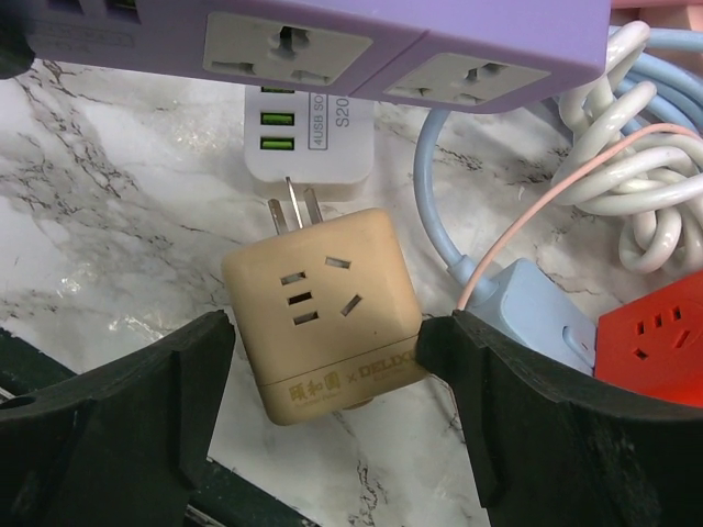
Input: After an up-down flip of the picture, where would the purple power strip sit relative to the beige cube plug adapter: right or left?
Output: right
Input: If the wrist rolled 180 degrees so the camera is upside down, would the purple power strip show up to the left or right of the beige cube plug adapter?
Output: left
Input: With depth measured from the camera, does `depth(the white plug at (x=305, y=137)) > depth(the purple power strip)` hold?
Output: yes
